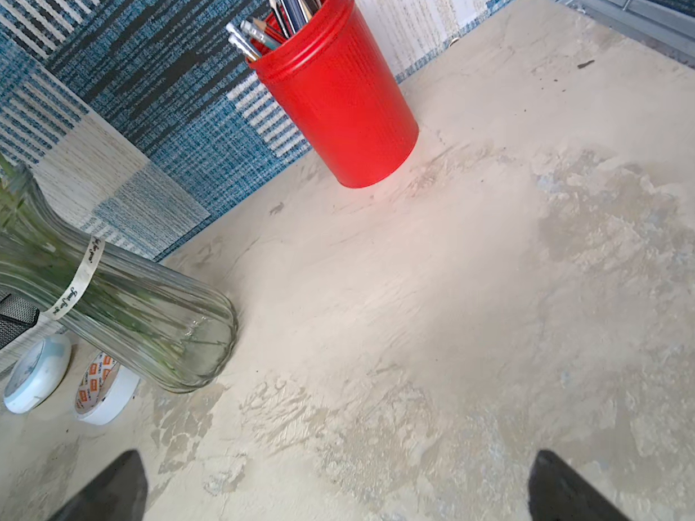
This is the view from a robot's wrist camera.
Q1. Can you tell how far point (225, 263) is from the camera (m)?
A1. 0.486

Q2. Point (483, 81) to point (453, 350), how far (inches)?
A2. 11.0

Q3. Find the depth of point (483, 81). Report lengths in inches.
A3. 15.6

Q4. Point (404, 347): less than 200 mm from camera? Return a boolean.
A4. False

